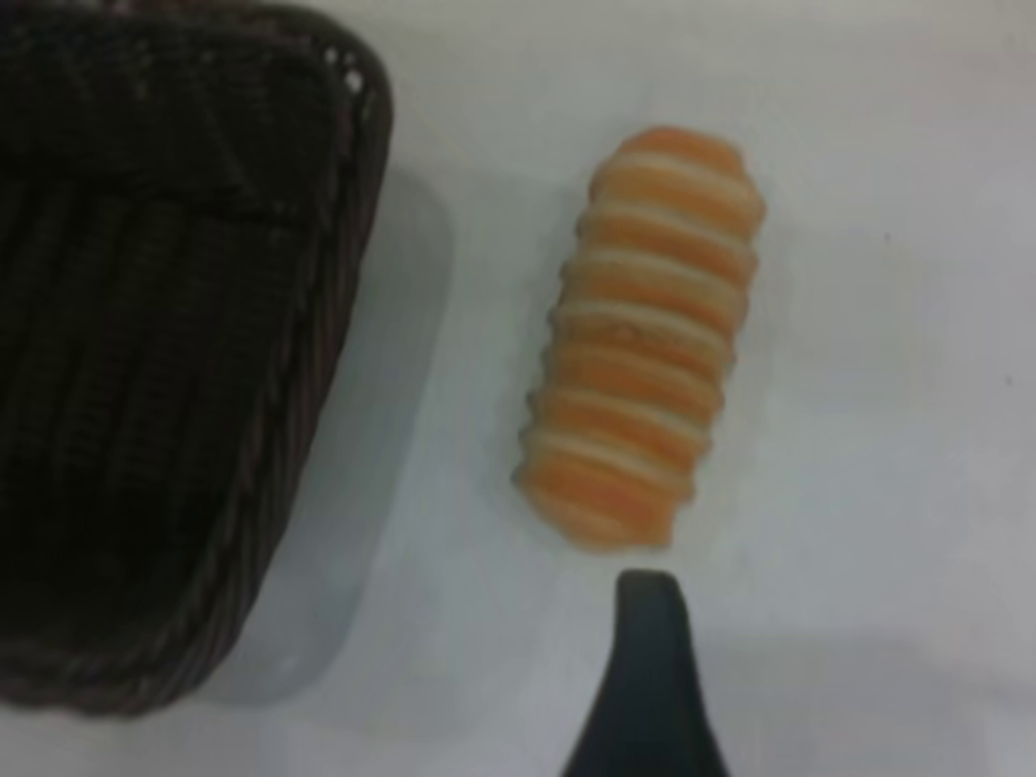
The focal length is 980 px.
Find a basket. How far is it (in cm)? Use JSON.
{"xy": [308, 420], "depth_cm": 26.9}
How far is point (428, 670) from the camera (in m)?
0.326
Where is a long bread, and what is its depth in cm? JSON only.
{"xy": [648, 334], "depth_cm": 31.6}
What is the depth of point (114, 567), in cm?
33.6
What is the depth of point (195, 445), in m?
0.350
